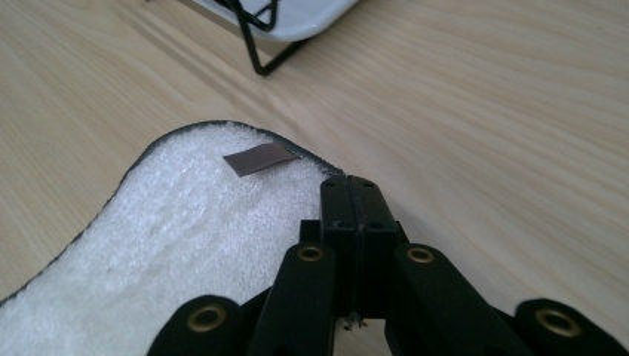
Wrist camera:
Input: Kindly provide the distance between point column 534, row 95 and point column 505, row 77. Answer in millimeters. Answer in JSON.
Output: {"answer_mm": 15}
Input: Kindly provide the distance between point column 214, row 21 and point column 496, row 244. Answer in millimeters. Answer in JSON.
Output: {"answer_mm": 181}
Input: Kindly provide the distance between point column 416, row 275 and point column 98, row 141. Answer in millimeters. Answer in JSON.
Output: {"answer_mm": 157}
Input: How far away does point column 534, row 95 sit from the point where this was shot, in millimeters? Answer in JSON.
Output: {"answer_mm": 145}
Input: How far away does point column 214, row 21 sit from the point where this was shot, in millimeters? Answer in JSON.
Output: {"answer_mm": 184}
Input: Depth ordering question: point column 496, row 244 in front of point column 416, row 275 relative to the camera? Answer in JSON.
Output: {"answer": false}
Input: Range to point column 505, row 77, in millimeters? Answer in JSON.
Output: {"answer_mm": 151}
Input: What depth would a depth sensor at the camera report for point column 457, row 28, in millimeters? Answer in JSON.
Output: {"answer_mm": 167}
